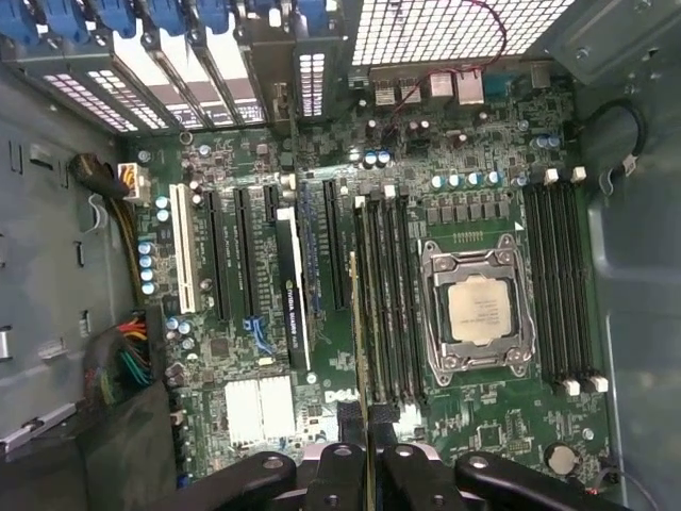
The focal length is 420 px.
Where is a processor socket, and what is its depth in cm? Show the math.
Pixel: (479, 325)
Edge pixels: (469, 251), (484, 367)
Span in pixels = sqrt((484 - 469)^2 + (367 - 251)^2) = 117 px
Real span ≈ 8.3 cm
Distance = focal length * real span / span in pixels = 420 * 8.3 / 117 = 29.8 cm
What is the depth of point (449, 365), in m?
0.295
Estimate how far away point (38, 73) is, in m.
0.193
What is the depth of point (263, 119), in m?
0.285
